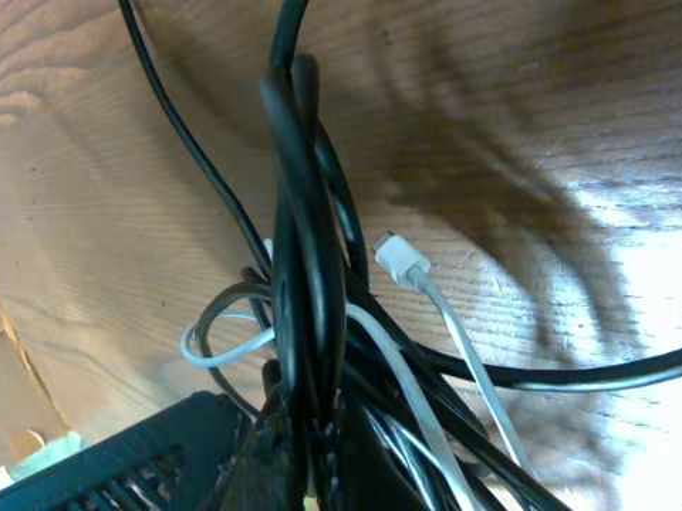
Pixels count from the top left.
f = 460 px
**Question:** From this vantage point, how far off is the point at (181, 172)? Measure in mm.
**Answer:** It's roughly 213 millimeters from the lens.

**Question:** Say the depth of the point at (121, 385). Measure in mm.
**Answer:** Its depth is about 433 millimeters.

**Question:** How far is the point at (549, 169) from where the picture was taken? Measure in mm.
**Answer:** Roughly 116 millimeters.

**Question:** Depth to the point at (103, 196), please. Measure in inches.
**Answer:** Approximately 11.0 inches.

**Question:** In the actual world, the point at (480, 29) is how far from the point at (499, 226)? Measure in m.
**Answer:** That's roughly 0.050 meters.

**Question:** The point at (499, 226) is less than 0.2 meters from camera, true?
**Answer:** yes

